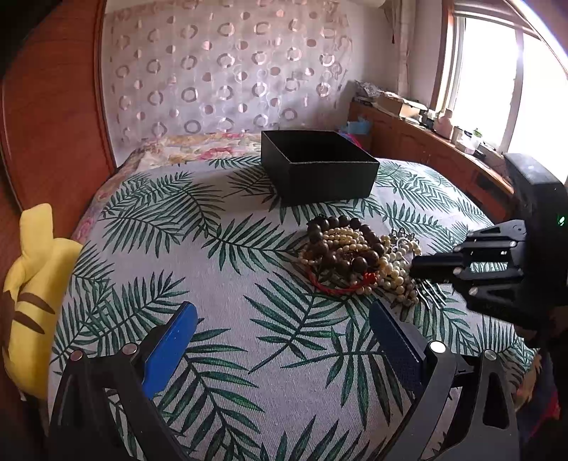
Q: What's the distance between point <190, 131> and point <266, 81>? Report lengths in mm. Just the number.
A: 849
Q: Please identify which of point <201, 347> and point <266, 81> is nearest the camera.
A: point <201, 347>
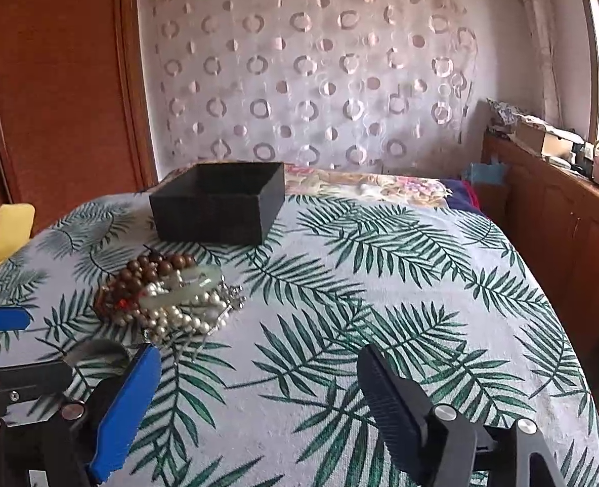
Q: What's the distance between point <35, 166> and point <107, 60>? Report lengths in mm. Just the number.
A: 593
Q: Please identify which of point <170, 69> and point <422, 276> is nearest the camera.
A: point <422, 276>
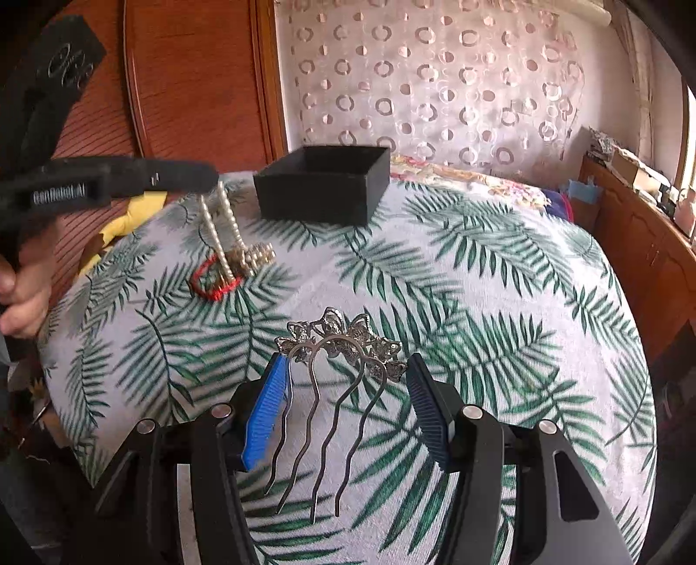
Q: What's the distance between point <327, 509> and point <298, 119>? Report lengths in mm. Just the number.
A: 2502
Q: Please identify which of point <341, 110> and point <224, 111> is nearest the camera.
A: point <224, 111>
